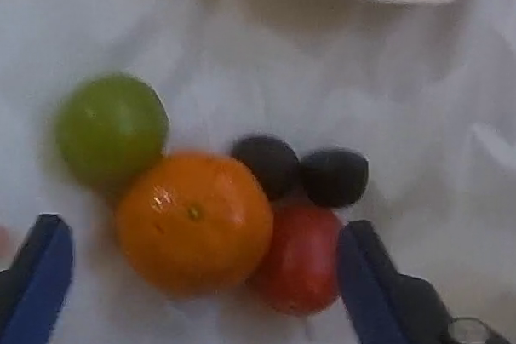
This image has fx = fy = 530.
1. Suppose someone exchanges the positions of the green fruit at (111, 126) and the dark fruit at (334, 176); where would the green fruit at (111, 126) sit relative to the dark fruit at (334, 176) in the photo, right or left?
a) right b) left
a) right
2. After rotating the image 360 degrees, does the green fruit at (111, 126) appear to the left of the dark fruit at (334, 176)?
a) no b) yes
b) yes
3. To crop the green fruit at (111, 126) out of the photo while keeping the red tomato at (295, 276), which edge should you trim from: top or bottom?
a) bottom b) top
b) top
